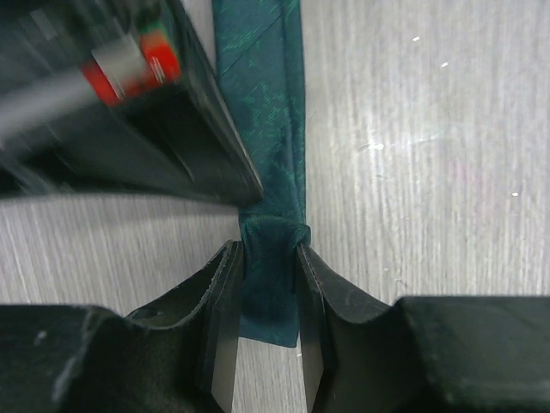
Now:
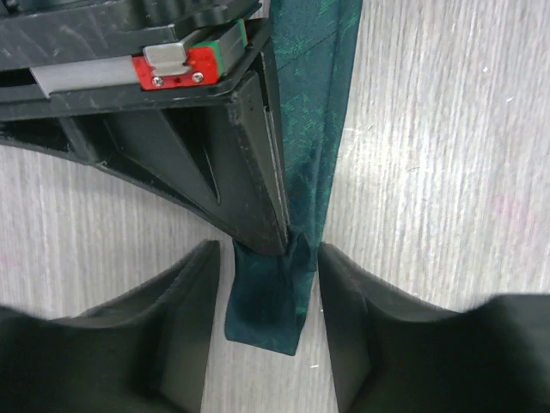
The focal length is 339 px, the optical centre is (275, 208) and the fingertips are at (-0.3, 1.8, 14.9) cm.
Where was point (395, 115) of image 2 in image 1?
[336, 97]
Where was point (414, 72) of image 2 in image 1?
[347, 52]
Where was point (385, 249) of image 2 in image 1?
[349, 230]
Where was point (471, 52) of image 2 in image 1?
[399, 23]
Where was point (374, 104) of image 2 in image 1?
[313, 90]
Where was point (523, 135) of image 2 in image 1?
[464, 97]
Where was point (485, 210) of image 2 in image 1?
[440, 177]
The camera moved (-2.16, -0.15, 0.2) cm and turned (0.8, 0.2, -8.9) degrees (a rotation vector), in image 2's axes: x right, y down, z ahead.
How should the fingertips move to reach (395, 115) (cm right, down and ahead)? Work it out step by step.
Same point in image 1: (336, 97)
Lens distortion: small
With the camera's turn undone = (336, 97) rotated by (-0.8, -0.2, 8.9) degrees = (351, 113)
Shift in x = 351 - 395 = -44 px
Pixels from centre = 351 - 275 = 76 px
Depth = (focal length * move right - pixels from centre * move ahead) / shift = (339 * (-2.16) - 76 * 0.2) / (-44) = (-732.24 - 15.2) / (-44) = -747.44 / (-44) = 17.0 cm
Right of the camera = (x - centre x) * depth / focal length = (395 - 275) * 17.0 / 339 = 6.0 cm
Down from the camera = (y - centre y) * depth / focal length = (115 - 208) * 17.0 / 339 = -4.7 cm
From the fingertips = (right, down, depth) - fingertips = (6.0, -4.7, 17.0) - (-0.3, 1.8, 14.9) = (6.3, -6.5, 2.1) cm
Would the fingertips close on that exact spot? no
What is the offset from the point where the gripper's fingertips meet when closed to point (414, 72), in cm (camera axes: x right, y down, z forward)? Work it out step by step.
Same point in image 1: (347, 52)
Lens distortion: small
With the camera's turn undone = (347, 52) rotated by (-0.8, -0.2, 8.9) degrees = (368, 71)
Shift in x = 368 - 414 = -46 px
Pixels from centre = 368 - 275 = 93 px
Depth = (focal length * move right - pixels from centre * move ahead) / shift = (339 * (-2.16) - 93 * 0.2) / (-46) = (-732.24 - 18.6) / (-46) = -750.84 / (-46) = 16.3 cm
Right of the camera = (x - centre x) * depth / focal length = (414 - 275) * 16.3 / 339 = 6.7 cm
Down from the camera = (y - centre y) * depth / focal length = (72 - 208) * 16.3 / 339 = -6.5 cm
From the fingertips = (right, down, depth) - fingertips = (6.7, -6.5, 16.3) - (-0.3, 1.8, 14.9) = (7.0, -8.3, 1.4) cm
Would the fingertips close on that exact spot? no
